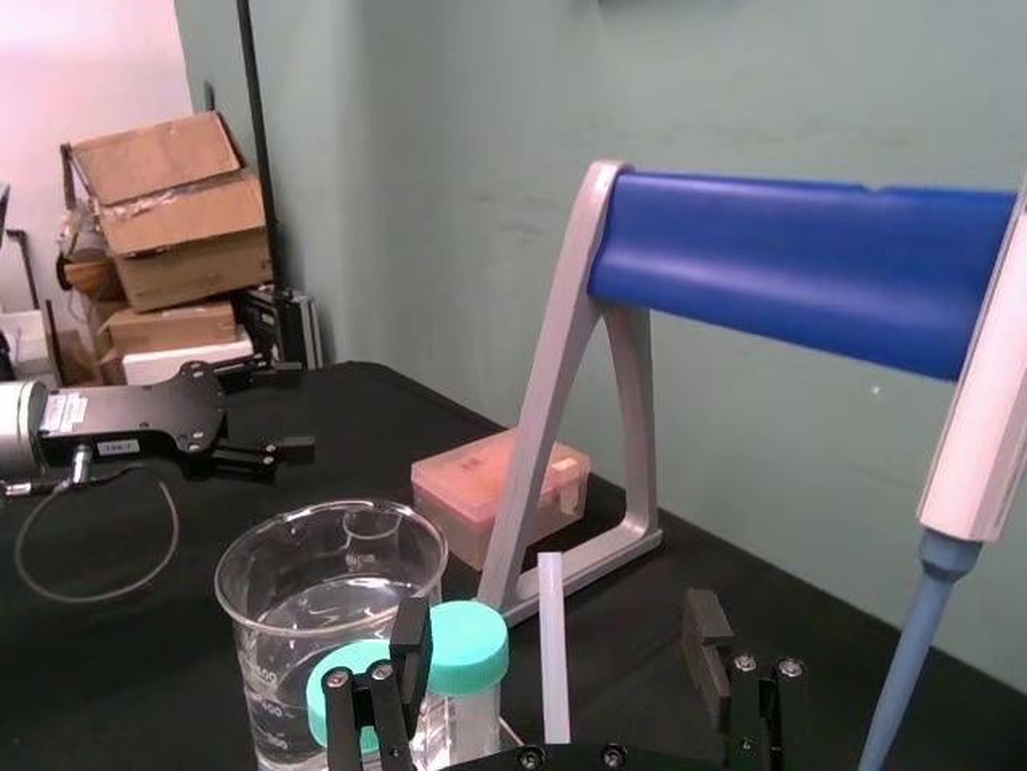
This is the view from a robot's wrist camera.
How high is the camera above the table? ~28.4 cm
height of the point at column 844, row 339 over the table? ~21.1 cm
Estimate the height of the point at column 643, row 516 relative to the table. ~2.5 cm
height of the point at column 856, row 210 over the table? ~26.0 cm
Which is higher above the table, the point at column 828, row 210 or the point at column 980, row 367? the point at column 828, row 210
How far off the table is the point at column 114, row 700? ~0.0 cm
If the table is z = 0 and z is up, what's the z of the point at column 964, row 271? ~24.3 cm
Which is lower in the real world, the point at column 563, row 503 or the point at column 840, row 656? the point at column 840, row 656
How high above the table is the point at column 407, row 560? ~9.8 cm
